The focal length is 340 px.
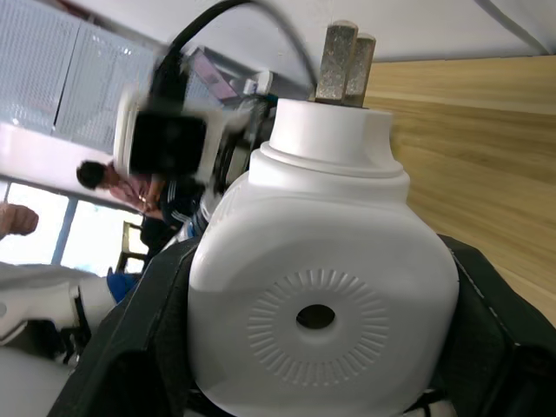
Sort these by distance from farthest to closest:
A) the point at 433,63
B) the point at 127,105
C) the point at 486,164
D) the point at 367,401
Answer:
the point at 433,63 > the point at 486,164 > the point at 127,105 > the point at 367,401

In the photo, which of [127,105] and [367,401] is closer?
[367,401]

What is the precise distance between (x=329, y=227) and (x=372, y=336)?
0.088 feet

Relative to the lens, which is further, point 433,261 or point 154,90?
point 154,90

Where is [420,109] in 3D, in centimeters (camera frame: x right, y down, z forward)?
(18.3, -12.5, 42.8)

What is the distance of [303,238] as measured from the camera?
0.065 metres

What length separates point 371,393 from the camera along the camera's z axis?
7.8cm

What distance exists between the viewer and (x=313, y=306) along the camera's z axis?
7.4cm

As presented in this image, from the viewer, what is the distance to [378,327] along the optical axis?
0.071m

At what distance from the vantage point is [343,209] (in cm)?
6.6

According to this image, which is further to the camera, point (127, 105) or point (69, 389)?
point (127, 105)

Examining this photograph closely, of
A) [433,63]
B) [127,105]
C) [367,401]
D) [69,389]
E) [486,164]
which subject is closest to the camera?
[69,389]

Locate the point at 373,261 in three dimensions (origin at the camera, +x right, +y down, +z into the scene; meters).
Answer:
(0.019, 0.011, 0.067)

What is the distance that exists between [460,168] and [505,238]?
3.55 inches

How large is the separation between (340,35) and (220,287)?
0.057 meters

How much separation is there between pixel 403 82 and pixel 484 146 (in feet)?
0.581

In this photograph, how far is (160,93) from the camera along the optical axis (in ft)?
0.612

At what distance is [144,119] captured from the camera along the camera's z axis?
7.27 inches

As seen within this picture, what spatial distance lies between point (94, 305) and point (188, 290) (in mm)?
330

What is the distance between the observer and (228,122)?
0.198m

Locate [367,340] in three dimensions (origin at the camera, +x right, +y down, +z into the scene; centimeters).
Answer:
(2.0, 2.9, 7.3)

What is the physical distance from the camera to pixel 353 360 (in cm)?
7.5
